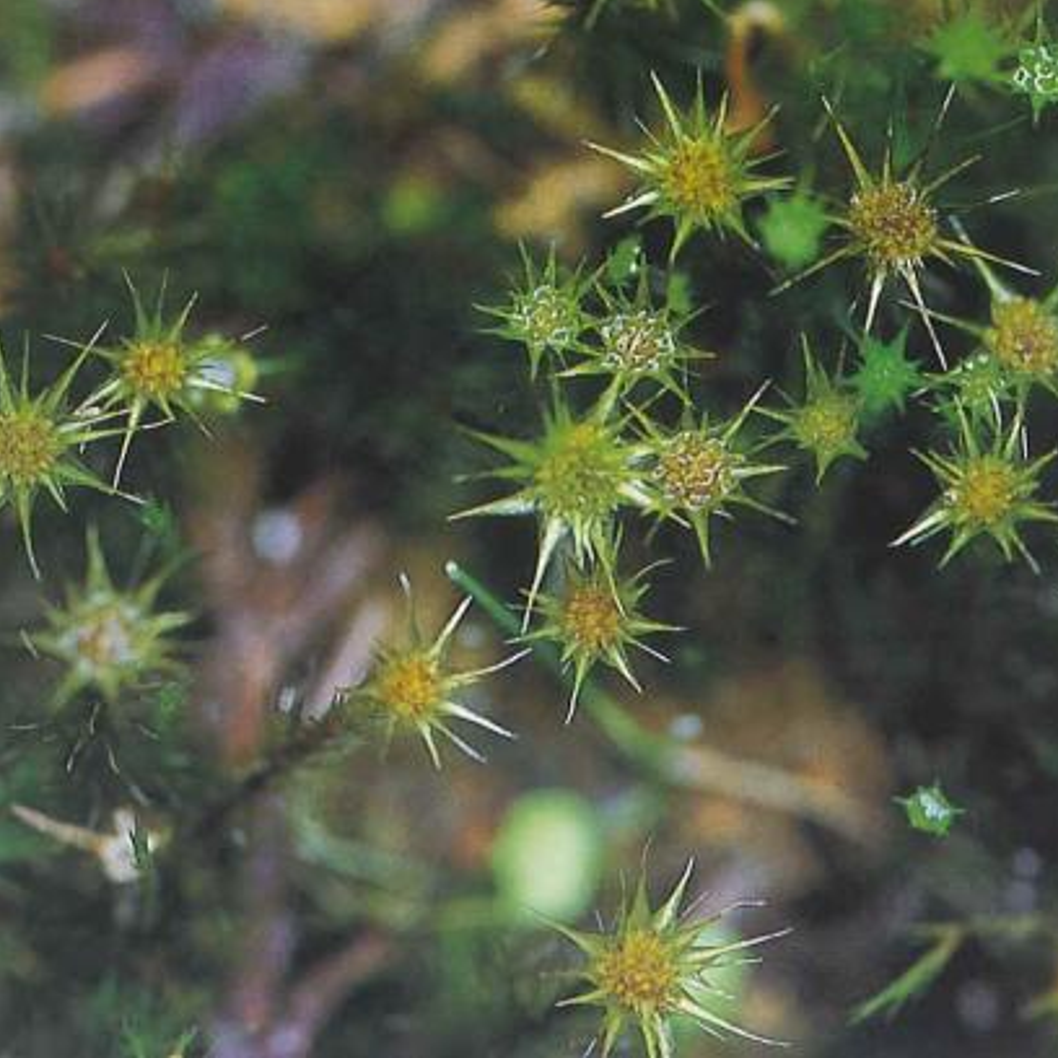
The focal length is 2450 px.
Along the viewing direction, how far away is the star-shaped moss rosette at 895,229? Report lengths in mm. Format: JSON
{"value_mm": 124}
How far off is the yellow flower-like center at 579,473 from whoever took this picture? Report lengths in mm. Format: JSON
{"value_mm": 124}
Length of the straight line joining the yellow flower-like center at 579,473 and the tiny moss stem at 589,696? Report lengths in mm. Format: JSON
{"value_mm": 32}
What is the distance between the star-shaped moss rosette at 895,229 and the surface at 807,810, measured point to point? Report lengths in mm. Format: JSON
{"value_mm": 52}
depth of the tiny moss stem at 589,696
Report lengths in mm. Format: JSON
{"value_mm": 153}
